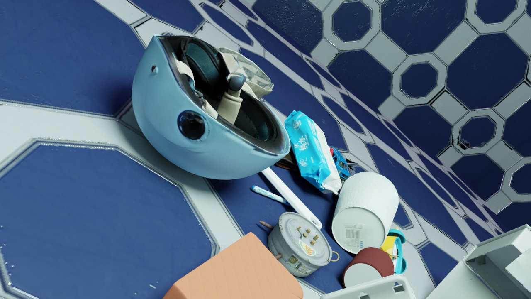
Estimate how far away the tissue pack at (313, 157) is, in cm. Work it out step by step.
Edges: (298, 111), (326, 193)
Actual span ~ 20.5 cm
Span in the image = sqrt((326 - 298)**2 + (193 - 111)**2) = 87 px
Focal length ~ 380 px
Distance = focal length * actual span / span in the image = 380 * 20.5 / 87 = 89.5 cm
